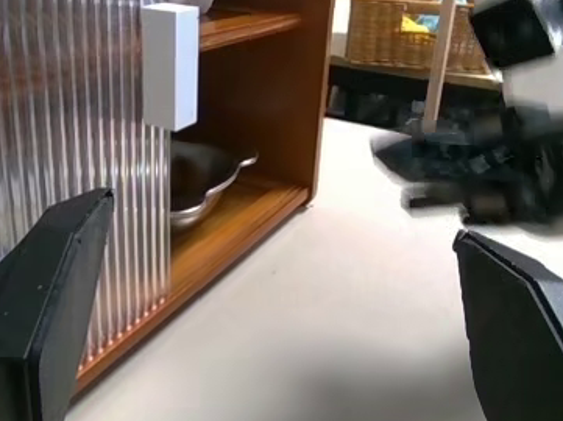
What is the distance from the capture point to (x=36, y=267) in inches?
3.05

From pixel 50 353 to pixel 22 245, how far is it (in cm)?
1.7

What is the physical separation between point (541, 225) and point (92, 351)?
23.2 centimetres

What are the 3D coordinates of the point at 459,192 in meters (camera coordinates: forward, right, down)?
(0.310, 0.088, -0.009)

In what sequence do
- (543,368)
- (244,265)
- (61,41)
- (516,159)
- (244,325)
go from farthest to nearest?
1. (244,265)
2. (244,325)
3. (516,159)
4. (61,41)
5. (543,368)

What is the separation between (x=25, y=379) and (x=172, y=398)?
10.51 inches

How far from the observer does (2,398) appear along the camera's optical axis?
0.223 feet

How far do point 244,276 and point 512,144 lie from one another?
0.206 meters

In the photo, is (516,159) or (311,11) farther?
(311,11)

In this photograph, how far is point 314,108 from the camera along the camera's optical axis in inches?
19.33

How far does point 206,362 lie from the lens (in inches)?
13.68

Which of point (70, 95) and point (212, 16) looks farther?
point (212, 16)

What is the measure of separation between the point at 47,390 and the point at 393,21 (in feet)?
3.393

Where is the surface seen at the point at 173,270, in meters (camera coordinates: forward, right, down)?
(0.384, -0.068, 0.038)

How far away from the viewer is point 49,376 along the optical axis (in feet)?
0.236

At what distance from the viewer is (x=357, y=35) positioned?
105.4cm

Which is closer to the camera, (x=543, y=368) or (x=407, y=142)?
(x=543, y=368)

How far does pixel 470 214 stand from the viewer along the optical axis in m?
0.318

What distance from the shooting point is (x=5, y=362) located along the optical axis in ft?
0.217

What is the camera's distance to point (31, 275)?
76mm

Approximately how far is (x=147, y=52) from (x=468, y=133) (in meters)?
0.160

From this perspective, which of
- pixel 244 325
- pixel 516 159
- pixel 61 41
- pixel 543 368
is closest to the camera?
pixel 543 368

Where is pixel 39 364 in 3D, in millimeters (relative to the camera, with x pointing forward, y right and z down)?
(68, -27, 17)
